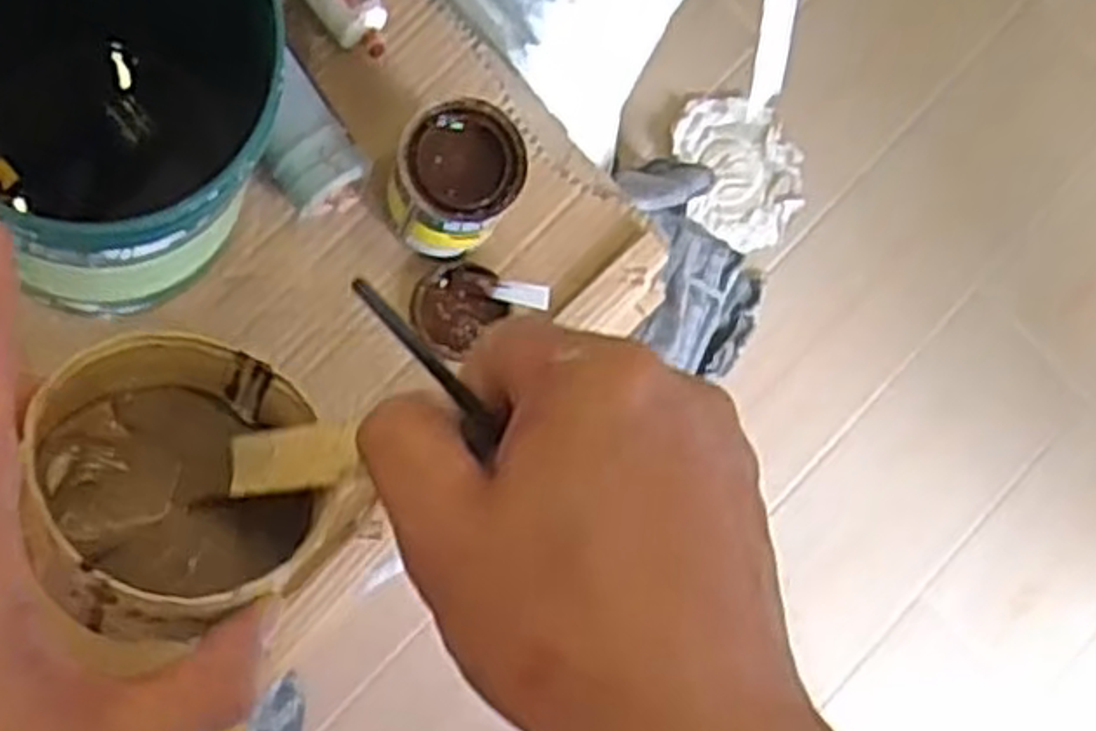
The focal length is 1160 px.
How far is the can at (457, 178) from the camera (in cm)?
68.0
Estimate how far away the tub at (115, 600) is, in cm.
34.5
